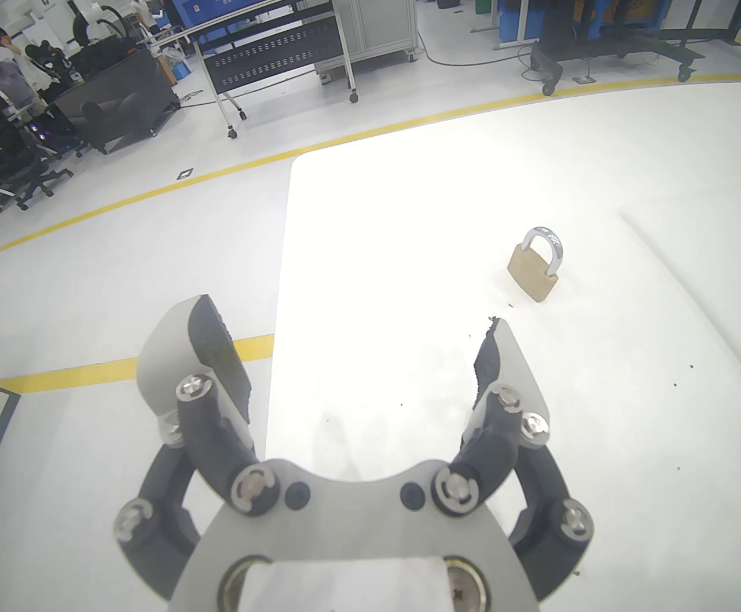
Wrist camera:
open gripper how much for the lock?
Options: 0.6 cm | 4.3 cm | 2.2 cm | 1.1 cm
4.3 cm
